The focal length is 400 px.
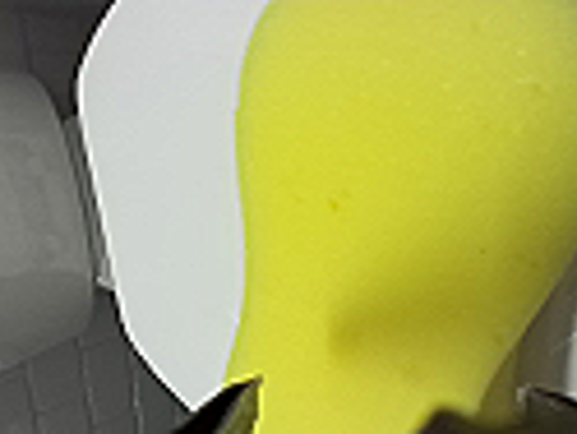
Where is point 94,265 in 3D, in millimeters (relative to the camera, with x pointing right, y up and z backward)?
(-240, -61, -519)

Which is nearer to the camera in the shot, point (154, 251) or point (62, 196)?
point (154, 251)

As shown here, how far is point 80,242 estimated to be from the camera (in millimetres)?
496

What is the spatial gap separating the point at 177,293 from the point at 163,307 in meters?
0.031

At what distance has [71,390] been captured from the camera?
694 millimetres

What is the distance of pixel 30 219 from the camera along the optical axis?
455mm

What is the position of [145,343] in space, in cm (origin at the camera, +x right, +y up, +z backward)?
(-13.3, -11.9, -38.5)

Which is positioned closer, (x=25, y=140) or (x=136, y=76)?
(x=136, y=76)

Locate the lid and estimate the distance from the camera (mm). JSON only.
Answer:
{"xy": [159, 173], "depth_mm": 312}

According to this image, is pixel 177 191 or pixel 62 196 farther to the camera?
pixel 62 196

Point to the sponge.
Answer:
(426, 210)

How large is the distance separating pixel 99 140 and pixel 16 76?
8.28 inches

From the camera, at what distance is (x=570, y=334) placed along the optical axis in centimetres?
13.8

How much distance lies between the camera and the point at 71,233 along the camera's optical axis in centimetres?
48.6

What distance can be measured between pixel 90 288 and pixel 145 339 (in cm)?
17.8

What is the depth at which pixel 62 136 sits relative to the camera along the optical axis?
0.484 m

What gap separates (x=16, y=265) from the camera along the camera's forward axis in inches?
17.70

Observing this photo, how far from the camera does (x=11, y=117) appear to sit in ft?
1.478

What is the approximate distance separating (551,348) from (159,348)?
1.041 feet
